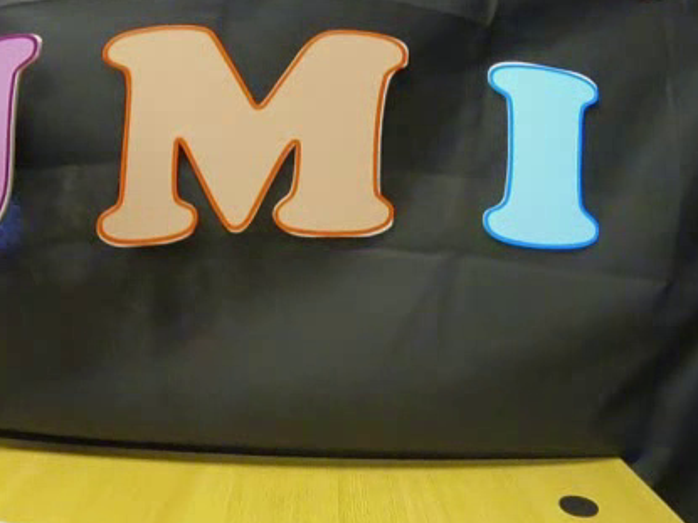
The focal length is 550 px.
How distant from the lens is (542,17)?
0.67m

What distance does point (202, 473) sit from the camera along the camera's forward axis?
612 mm

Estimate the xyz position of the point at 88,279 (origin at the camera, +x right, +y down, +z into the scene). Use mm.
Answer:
(-312, 9, 599)

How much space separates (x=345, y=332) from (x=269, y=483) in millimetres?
233

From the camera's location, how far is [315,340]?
0.64 m

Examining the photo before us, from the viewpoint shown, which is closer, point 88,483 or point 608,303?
point 88,483

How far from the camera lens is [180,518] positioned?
0.50 metres

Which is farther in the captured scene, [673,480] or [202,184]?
[673,480]

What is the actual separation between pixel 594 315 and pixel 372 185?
35.4 centimetres

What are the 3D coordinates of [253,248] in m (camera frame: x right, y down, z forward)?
(-0.110, -0.020, 0.620)

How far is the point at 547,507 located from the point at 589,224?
428mm

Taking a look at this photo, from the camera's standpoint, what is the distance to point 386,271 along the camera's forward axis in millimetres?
645

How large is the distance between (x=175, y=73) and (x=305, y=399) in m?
0.48

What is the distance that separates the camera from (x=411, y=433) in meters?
0.67

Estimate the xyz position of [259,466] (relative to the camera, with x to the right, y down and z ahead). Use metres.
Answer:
(-0.121, 0.297, 0.648)

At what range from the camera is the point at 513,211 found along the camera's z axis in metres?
0.67

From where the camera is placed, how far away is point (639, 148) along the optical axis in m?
0.70

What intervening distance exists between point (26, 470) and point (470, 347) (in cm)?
61.0

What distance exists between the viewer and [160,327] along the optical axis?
0.62 meters

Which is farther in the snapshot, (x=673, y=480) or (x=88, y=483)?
(x=673, y=480)

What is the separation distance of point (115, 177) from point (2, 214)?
0.512ft
